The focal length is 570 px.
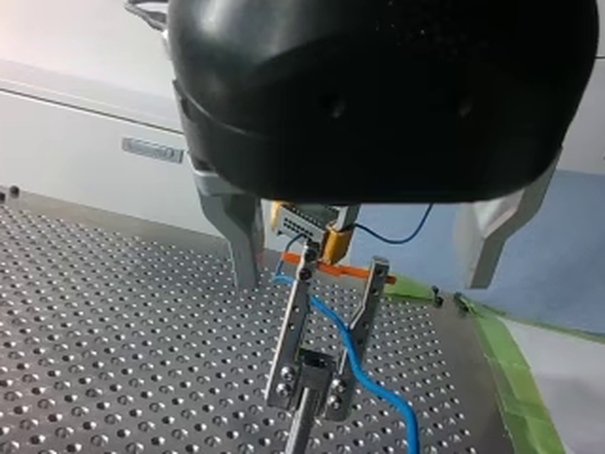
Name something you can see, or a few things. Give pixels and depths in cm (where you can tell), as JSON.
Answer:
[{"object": "blue cable", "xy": [356, 366]}, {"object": "clip post", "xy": [314, 369], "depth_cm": 20.6}]

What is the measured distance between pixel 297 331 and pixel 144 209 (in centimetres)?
100.8

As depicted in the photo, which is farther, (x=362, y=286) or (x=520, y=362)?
(x=362, y=286)

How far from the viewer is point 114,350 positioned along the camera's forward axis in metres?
0.411

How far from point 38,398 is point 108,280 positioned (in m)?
0.177

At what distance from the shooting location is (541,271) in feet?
2.575

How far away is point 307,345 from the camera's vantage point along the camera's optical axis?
47.9 cm

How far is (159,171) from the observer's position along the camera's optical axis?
3.734ft

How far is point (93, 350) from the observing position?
40.5cm

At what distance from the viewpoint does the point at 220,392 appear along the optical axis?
38.9 cm

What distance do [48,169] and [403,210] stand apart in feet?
2.300

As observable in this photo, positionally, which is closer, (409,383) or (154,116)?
(409,383)

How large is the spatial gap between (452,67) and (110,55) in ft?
4.261

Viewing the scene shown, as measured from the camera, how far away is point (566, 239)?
860mm

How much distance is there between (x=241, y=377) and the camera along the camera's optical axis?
411 millimetres

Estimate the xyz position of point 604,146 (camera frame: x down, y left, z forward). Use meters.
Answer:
(-0.174, -0.654, 1.238)

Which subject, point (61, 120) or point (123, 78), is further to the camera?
point (123, 78)

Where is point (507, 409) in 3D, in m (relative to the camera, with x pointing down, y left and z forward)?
(0.146, -0.164, 0.451)
